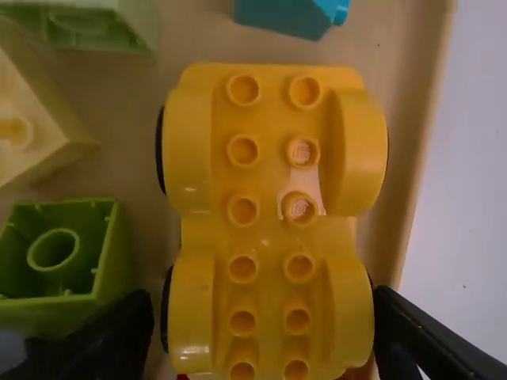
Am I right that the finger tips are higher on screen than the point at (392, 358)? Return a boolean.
True
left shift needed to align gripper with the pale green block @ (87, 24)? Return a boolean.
True
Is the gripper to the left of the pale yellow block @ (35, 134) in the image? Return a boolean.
False
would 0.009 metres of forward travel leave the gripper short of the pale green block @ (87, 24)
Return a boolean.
True
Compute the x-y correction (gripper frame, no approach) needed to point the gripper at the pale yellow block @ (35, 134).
0.060 metres left, 0.051 metres up
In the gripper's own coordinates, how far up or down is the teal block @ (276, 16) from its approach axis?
0.080 metres up
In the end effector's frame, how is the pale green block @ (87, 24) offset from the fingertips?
0.046 metres left, 0.077 metres up, 0.022 metres forward
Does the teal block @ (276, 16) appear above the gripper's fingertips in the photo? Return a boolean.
True
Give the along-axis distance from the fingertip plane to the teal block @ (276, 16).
Approximately 0.039 metres
